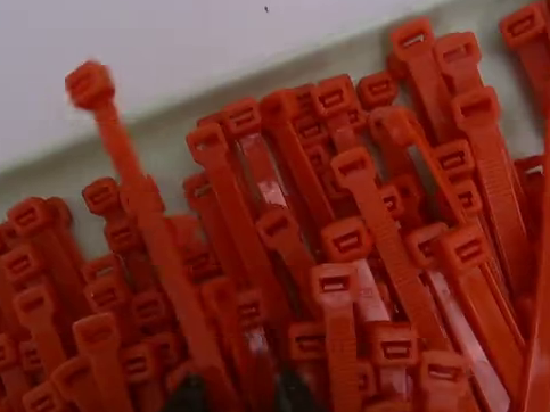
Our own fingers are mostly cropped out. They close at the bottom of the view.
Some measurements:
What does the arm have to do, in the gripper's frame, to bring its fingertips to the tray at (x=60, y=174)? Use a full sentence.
Measured from the fingertips in the gripper frame, the tray lies 4.9 centimetres to the left, 3.4 centimetres up and 4.6 centimetres forward.
